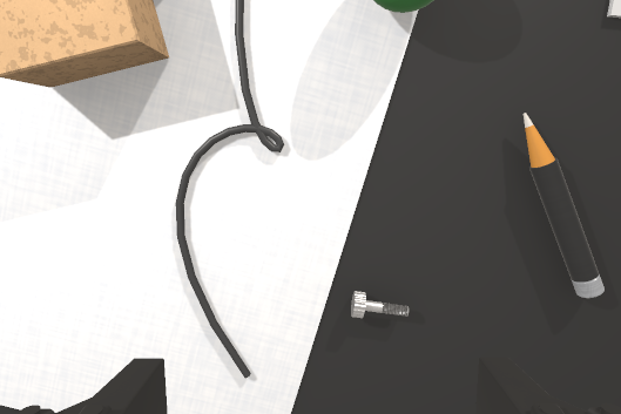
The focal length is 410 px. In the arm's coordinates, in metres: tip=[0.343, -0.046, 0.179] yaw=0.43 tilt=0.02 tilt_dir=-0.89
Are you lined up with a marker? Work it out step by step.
Marker: pixel (562, 215)
Spot straight below the gripper: (320, 281)
Offset right in the picture ~ 0.128 m
Offset up in the picture ~ 0.039 m
Picture right, in the arm's axes = (cos(yaw), sin(yaw)) = (cos(0.43), sin(0.43)) = (0.909, 0.417)
Picture up, in the arm's axes = (-sin(yaw), cos(yaw)) = (-0.417, 0.909)
Move = offset right * picture right + offset up * picture up = 0.128 * (0.909, 0.417) + 0.039 * (-0.417, 0.909) = (0.100, 0.089) m
Goal = tip + move = (0.343, -0.046) + (0.100, 0.089) = (0.443, 0.043) m
Length of the move = sqrt(0.100**2 + 0.089**2) = 0.134 m
Lined up (within 0.02 m)? 0.134 >= 0.02, so no
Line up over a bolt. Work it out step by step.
Bolt: pixel (373, 306)
Spot straight below the gripper: (320, 281)
Offset right in the picture ~ 0.030 m
Offset up in the picture ~ -0.012 m
Picture right, in the arm's axes = (cos(yaw), sin(yaw)) = (cos(0.43), sin(0.43)) = (0.909, 0.417)
Picture up, in the arm's axes = (-sin(yaw), cos(yaw)) = (-0.417, 0.909)
Move = offset right * picture right + offset up * picture up = 0.030 * (0.909, 0.417) + (-0.012) * (-0.417, 0.909) = (0.032, 0.002) m
Goal = tip + move = (0.343, -0.046) + (0.032, 0.002) = (0.375, -0.044) m
Length of the move = sqrt(0.032**2 + 0.002**2) = 0.032 m
Lined up before the move (within 0.02 m)? 0.032 >= 0.02, so no
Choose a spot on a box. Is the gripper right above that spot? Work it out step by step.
Box: pixel (60, 1)
Spot straight below the gripper: (320, 281)
Offset right in the picture ~ -0.109 m
Offset up in the picture ~ 0.136 m
Picture right, in the arm's axes = (cos(yaw), sin(yaw)) = (cos(0.43), sin(0.43)) = (0.909, 0.417)
Picture up, in the arm's axes = (-sin(yaw), cos(yaw)) = (-0.417, 0.909)
Move = offset right * picture right + offset up * picture up = -0.109 * (0.909, 0.417) + 0.136 * (-0.417, 0.909) = (-0.156, 0.078) m
Goal = tip + move = (0.343, -0.046) + (-0.156, 0.078) = (0.187, 0.032) m
Length of the move = sqrt((-0.156)**2 + 0.078**2) = 0.174 m
Lined up (within 0.02 m)? 0.174 >= 0.02, so no
